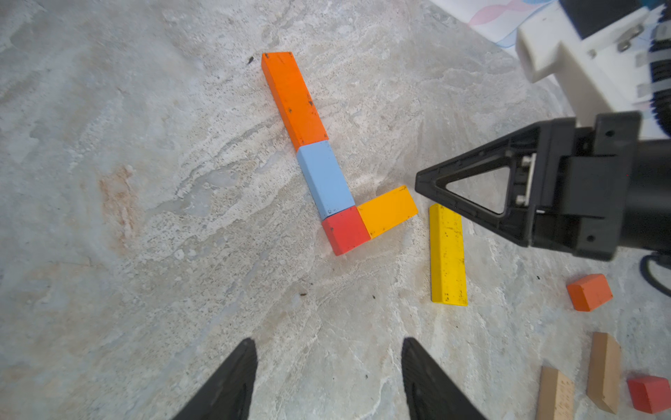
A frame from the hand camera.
The light blue block seen at (325, 179) closer than 29 cm to the fingertips? True or false?
True
How far away from the fingertips is the small red block seen at (345, 231)? Reply in plain English.
10.3 cm from the fingertips.
How much reach is still needed along the approach axis to get level with the long orange block seen at (294, 98)? Reply in plain English.
The long orange block seen at (294, 98): 16.5 cm.
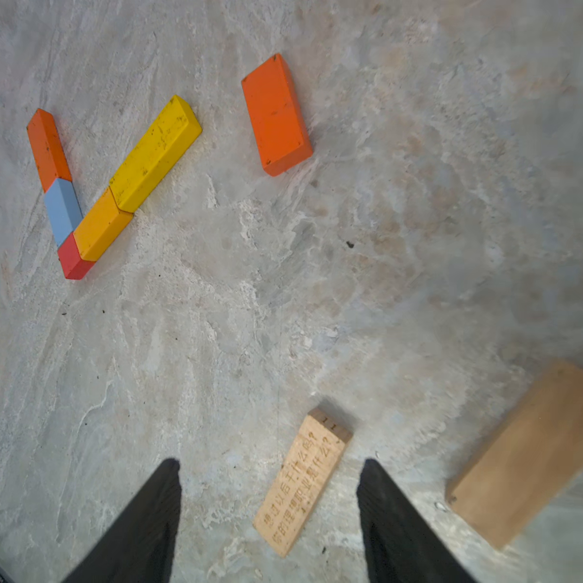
The loose orange block seen at (277, 115) closer than 42 cm to the fingertips? True or false?
True
How far away from the fingertips is the wider tan block seen at (540, 450)? Reply in plain English.
11.4 cm from the fingertips.
How much reach is still needed along the approach axis to get level with the engraved tan block seen at (301, 484)? Reply in plain English.
The engraved tan block seen at (301, 484): 5.4 cm.
